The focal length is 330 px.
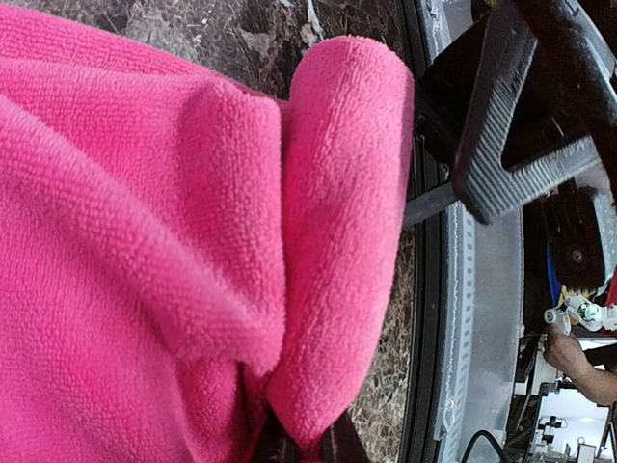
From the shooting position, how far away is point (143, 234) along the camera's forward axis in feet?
0.231

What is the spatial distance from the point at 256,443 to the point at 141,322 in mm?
41

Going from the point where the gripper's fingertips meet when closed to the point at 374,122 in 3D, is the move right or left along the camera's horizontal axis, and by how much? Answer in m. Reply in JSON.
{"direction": "right", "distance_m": 0.018}

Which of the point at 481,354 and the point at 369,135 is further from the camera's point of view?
the point at 481,354

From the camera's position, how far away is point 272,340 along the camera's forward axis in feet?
0.258

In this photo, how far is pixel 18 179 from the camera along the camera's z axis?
56 mm

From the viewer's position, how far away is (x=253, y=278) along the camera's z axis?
0.079 meters

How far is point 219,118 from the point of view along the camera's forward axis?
0.079 m

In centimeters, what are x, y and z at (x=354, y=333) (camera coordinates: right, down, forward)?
(1.4, 2.6, 8.1)

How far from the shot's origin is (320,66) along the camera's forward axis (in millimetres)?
91

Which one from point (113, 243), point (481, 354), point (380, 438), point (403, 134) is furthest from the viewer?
point (481, 354)

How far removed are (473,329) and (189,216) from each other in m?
0.288

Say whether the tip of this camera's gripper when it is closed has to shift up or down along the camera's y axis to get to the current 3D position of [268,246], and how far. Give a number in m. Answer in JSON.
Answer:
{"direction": "up", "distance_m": 0.051}

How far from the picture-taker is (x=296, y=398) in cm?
7.8

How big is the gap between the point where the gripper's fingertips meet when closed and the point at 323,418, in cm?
1.7

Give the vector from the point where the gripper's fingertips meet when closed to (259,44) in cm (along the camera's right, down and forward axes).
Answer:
(-1.8, -12.7, 2.2)

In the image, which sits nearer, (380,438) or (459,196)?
(459,196)

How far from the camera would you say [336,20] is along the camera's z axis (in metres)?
0.153

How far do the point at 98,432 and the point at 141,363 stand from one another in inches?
1.00

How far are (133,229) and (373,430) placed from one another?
15.9cm

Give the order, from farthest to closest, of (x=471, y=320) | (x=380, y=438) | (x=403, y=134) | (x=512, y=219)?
(x=512, y=219), (x=471, y=320), (x=380, y=438), (x=403, y=134)

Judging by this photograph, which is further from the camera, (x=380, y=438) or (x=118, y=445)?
(x=380, y=438)

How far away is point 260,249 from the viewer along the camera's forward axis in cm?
7.9

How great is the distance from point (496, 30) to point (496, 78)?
0.065 ft

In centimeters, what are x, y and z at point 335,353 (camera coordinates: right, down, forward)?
(0.9, 3.0, 7.9)

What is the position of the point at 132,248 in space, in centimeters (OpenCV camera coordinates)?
(-3.8, 0.4, 6.9)

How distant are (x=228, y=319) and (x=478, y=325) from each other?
0.294 meters
